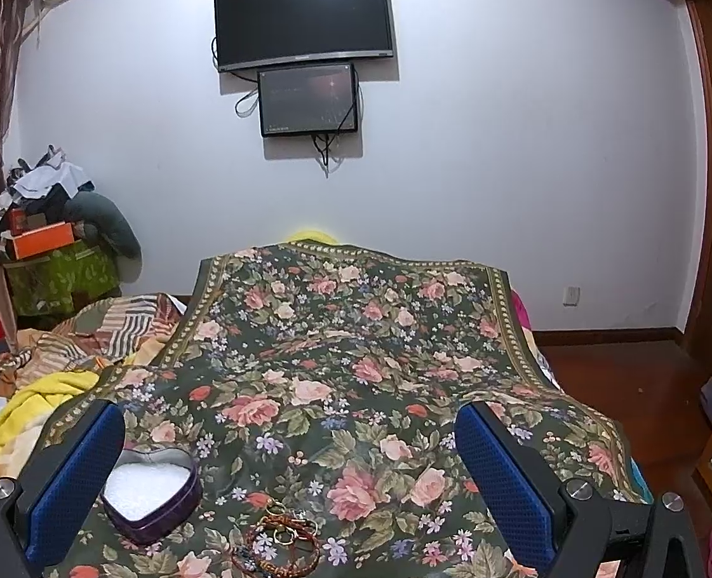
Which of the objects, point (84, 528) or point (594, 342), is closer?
point (84, 528)

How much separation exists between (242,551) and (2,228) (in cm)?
193.5

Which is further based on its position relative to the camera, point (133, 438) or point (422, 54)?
point (422, 54)

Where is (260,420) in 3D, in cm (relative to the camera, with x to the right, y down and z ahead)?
(-10.0, 14.3, 39.8)

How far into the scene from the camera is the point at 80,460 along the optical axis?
7.2 cm

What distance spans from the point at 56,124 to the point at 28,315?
105.7cm

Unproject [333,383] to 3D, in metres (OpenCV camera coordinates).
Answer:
(-0.027, 0.122, 0.495)

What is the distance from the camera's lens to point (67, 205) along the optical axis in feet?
4.415

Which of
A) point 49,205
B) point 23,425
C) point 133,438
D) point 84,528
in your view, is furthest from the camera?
point 49,205

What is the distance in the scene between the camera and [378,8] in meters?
1.299

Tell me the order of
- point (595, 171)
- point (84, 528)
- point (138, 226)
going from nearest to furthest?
point (84, 528)
point (595, 171)
point (138, 226)

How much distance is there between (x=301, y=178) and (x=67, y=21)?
1.655m

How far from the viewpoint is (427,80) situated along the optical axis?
1454 millimetres

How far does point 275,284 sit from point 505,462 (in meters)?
0.826

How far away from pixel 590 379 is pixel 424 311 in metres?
1.234

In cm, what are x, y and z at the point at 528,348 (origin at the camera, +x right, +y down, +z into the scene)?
(37.7, 12.3, 78.3)

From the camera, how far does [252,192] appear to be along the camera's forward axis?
5.428 ft

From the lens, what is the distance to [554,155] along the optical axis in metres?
1.521

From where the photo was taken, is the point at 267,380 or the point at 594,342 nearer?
the point at 267,380

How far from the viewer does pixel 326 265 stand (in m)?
0.986

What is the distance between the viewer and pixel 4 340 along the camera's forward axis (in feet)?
2.985

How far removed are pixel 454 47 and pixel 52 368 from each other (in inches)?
71.43

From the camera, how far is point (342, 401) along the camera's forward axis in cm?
44.3
